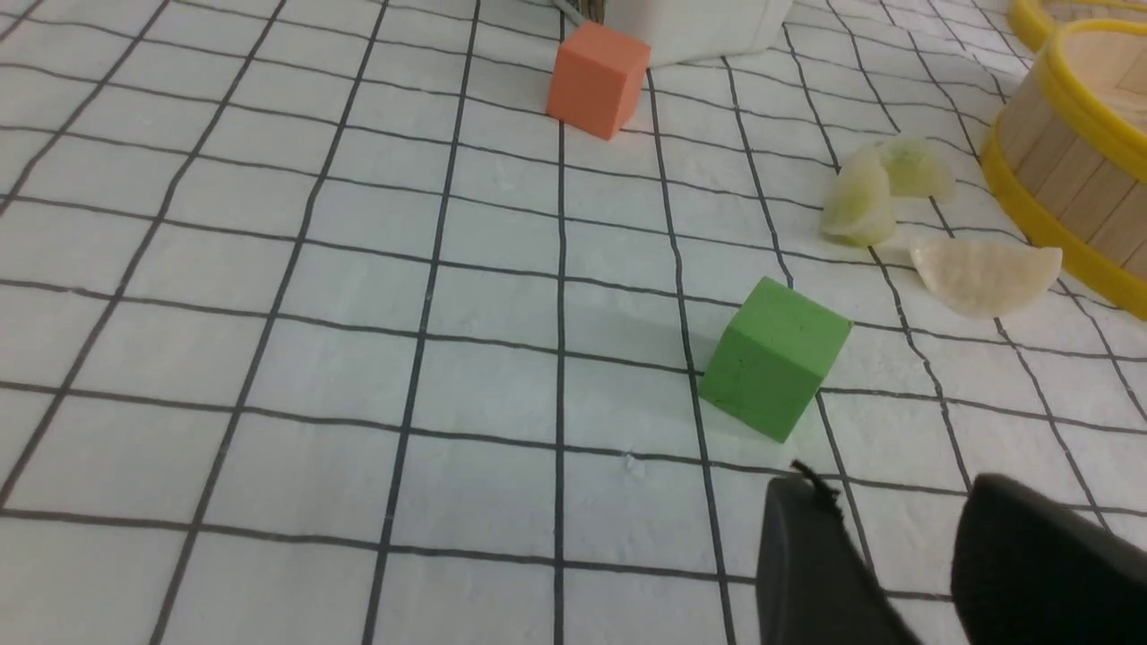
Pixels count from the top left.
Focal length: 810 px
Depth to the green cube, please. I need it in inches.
10.3
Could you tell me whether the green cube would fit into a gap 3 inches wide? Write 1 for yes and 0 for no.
1
